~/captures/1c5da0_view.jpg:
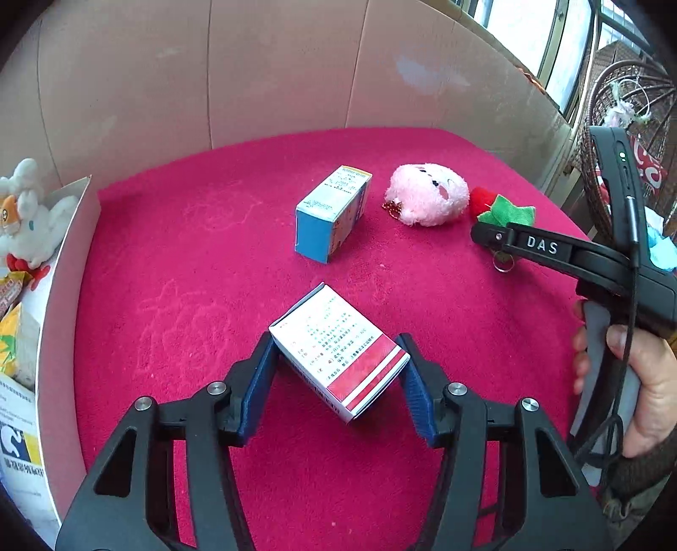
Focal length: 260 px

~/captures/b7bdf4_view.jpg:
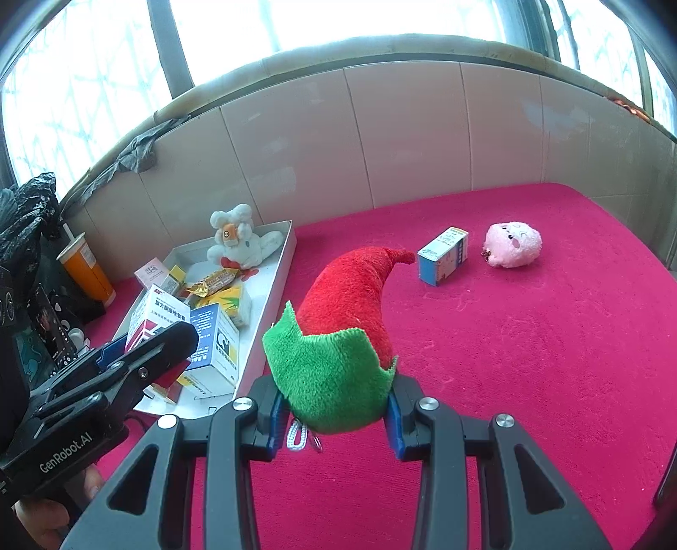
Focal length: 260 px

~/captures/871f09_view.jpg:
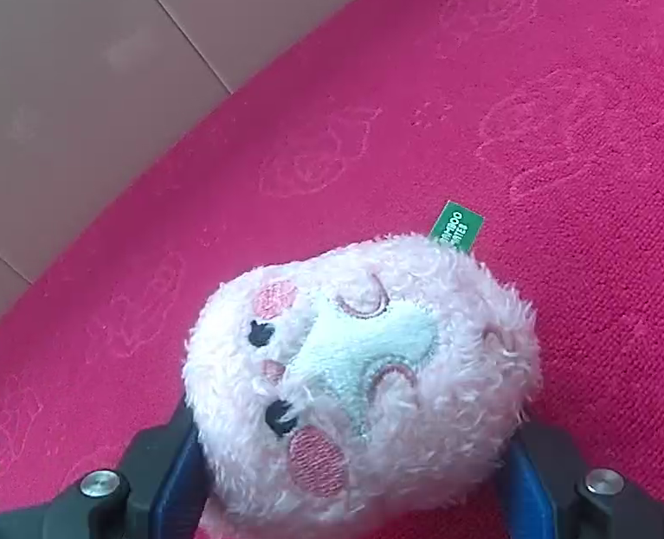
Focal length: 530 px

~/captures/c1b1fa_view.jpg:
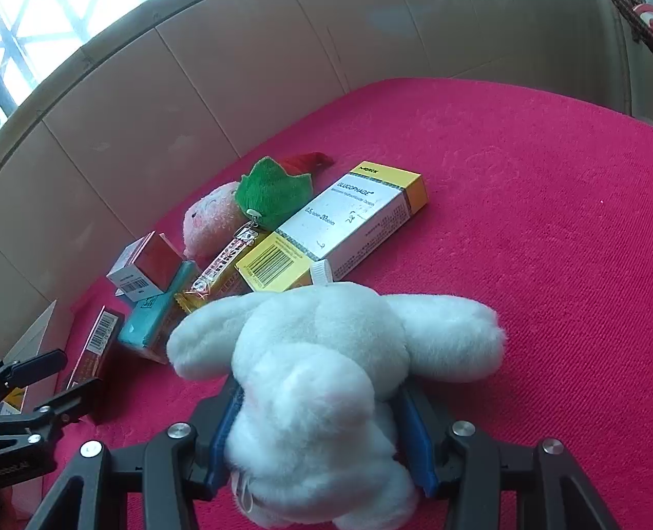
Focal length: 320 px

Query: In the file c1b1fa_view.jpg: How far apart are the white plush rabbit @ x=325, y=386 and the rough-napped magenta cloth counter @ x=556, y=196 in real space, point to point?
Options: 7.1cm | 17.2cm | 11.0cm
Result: 17.2cm
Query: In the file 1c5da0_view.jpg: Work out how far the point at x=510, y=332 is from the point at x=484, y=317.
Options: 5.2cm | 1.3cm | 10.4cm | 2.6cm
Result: 2.6cm
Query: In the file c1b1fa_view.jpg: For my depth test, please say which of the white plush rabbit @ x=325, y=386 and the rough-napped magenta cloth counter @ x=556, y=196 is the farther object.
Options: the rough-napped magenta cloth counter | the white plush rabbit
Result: the rough-napped magenta cloth counter
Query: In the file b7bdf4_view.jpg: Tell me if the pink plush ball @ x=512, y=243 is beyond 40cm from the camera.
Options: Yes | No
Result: No
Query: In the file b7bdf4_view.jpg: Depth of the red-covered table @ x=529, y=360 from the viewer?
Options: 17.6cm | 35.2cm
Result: 17.6cm
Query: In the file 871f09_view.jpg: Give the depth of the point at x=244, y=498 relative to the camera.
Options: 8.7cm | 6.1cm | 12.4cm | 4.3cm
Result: 8.7cm
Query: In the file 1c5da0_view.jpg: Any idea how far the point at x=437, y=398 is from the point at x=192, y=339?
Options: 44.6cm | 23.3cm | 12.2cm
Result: 12.2cm
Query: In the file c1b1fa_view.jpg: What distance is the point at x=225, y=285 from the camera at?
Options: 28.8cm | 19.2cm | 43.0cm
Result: 19.2cm
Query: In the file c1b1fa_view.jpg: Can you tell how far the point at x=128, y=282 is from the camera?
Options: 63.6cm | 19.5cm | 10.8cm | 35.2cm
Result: 19.5cm
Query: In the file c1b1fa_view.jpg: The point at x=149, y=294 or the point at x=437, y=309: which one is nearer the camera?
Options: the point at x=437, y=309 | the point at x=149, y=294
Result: the point at x=437, y=309
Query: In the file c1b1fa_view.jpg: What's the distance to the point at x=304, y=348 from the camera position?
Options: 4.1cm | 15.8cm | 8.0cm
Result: 8.0cm
